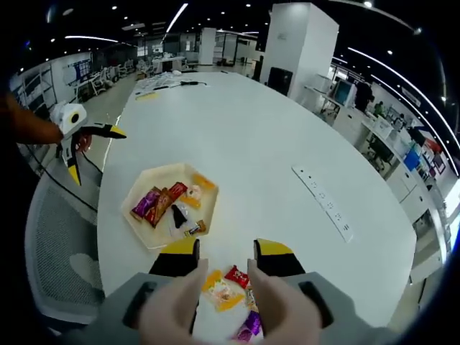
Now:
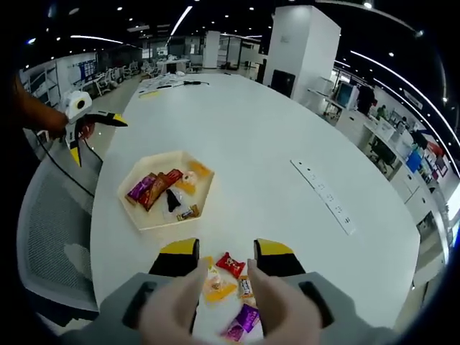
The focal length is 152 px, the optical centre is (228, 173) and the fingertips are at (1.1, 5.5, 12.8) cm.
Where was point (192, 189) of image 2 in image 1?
[197, 203]
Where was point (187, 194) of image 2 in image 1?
[192, 208]
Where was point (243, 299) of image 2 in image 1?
[250, 306]
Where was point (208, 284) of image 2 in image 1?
[218, 296]
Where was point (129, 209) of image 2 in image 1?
[135, 226]
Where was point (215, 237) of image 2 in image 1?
[223, 250]
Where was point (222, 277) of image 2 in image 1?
[231, 288]
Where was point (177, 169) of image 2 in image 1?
[180, 183]
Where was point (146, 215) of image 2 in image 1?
[153, 232]
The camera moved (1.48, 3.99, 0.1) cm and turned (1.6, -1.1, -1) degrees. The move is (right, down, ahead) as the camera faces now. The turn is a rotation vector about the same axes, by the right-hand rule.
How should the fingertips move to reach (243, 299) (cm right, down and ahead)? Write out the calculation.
Same point in image 1: (250, 306)
Lens distortion: too large to triangulate
Depth by eye ≈ 17.8 cm
Right of the camera ≈ 2.4 cm
Down from the camera ≈ 20.0 cm
From the fingertips = (right, down, depth) − fingertips = (2.4, 20.0, 17.8) − (1.1, 5.5, 12.8) = (1.3, 14.5, 5.0) cm
Between the fingers? no
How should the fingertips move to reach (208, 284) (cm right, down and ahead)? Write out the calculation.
Same point in image 1: (218, 296)
Lens distortion: too large to triangulate
Depth by eye ≈ 18.7 cm
Right of the camera ≈ -3.0 cm
Down from the camera ≈ 17.3 cm
From the fingertips = (right, down, depth) − fingertips = (-3.0, 17.3, 18.7) − (1.1, 5.5, 12.8) = (-4.1, 11.8, 5.9) cm
Between the fingers? no
